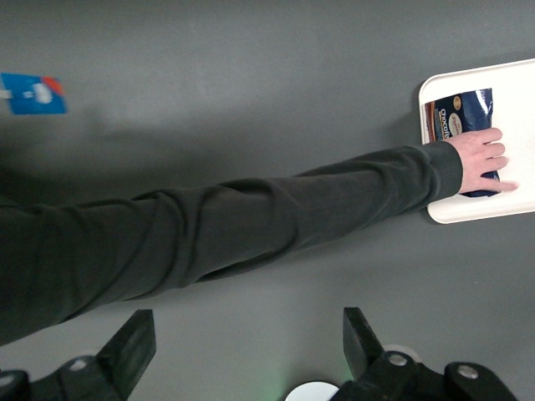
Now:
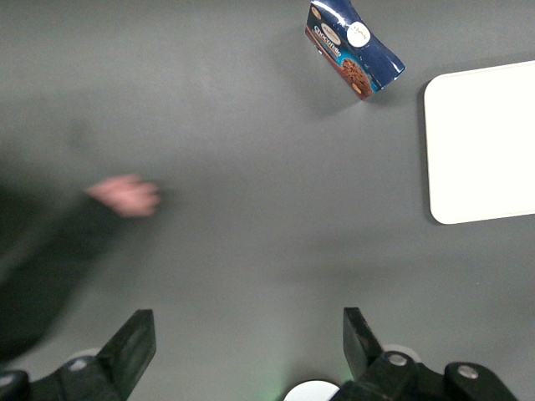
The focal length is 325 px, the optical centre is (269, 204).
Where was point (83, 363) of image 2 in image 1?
on the gripper
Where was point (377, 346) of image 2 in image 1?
on the gripper
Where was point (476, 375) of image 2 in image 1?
on the gripper
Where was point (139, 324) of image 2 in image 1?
on the gripper
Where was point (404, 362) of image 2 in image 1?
on the gripper
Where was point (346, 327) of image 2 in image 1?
on the gripper
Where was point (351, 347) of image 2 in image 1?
on the gripper
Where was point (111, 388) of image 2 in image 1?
on the gripper
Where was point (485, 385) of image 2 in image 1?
on the gripper
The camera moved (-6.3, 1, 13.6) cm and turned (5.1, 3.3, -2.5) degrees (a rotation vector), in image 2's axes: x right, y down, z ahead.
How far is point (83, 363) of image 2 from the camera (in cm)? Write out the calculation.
Same point in image 1: it moves with the camera, so can't triangulate
Estimated depth ≈ 10.5 cm
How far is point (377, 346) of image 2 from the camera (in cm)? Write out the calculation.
Same point in image 1: it moves with the camera, so can't triangulate
Estimated depth ≈ 11.4 cm
